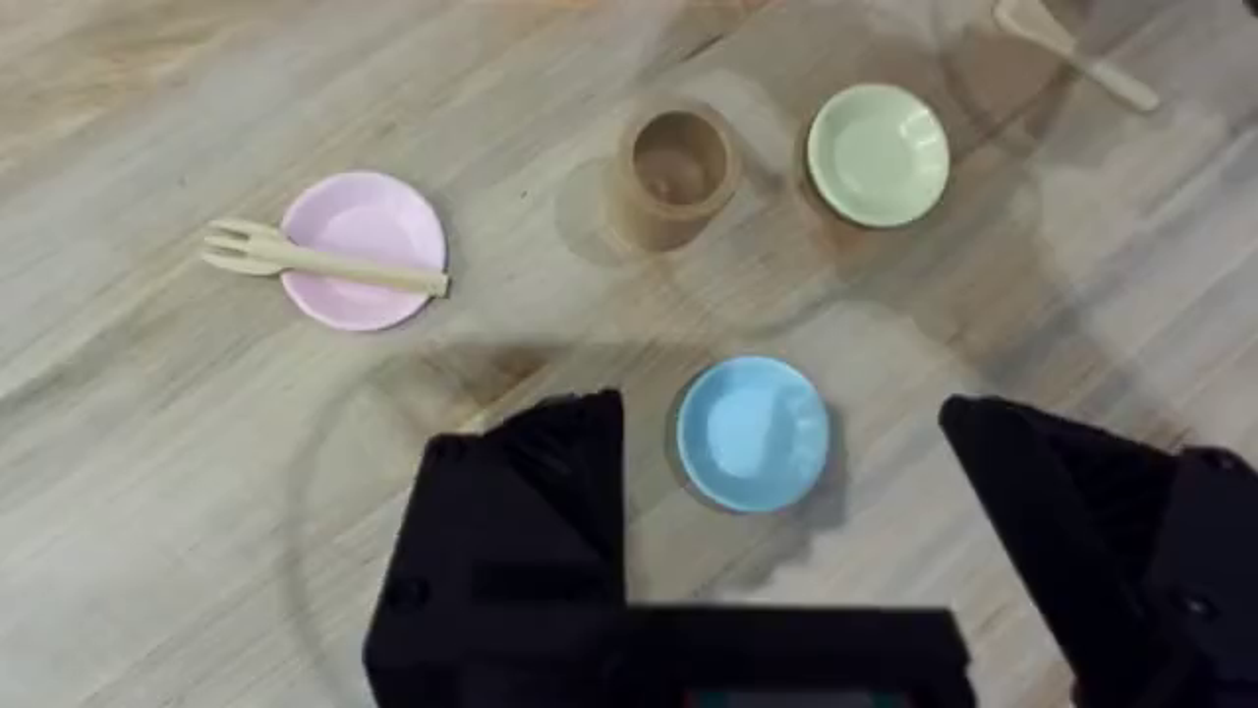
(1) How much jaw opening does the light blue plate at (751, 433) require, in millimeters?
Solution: 82 mm
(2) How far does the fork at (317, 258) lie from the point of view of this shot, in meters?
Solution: 0.339 m
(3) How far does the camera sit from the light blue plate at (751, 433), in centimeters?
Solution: 37.0 cm
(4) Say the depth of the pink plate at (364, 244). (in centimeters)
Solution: 35.5 cm
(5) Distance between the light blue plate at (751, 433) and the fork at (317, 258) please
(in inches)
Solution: 9.1 in
